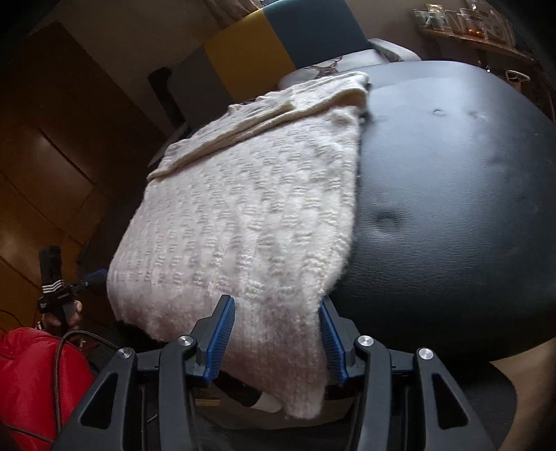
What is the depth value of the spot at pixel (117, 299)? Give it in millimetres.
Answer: 260
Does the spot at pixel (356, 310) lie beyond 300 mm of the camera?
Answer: nope
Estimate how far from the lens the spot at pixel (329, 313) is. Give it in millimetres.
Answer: 97
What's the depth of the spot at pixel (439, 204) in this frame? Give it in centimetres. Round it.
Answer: 12
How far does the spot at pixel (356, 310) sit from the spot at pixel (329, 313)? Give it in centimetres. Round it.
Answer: 3
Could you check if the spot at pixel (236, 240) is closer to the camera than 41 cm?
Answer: yep
